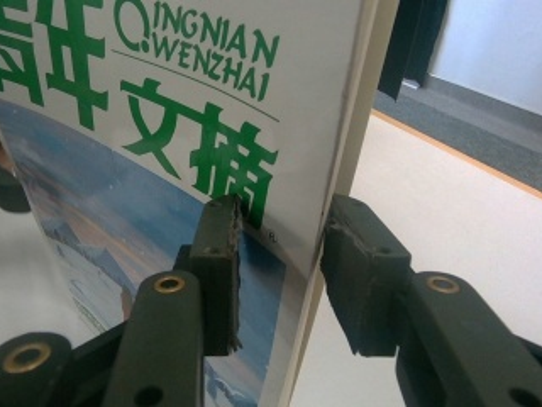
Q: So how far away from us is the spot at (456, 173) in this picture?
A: ~16.2 inches.
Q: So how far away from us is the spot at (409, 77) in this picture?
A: ~76.3 inches.
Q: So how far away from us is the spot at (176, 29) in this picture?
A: ~3.5 inches.
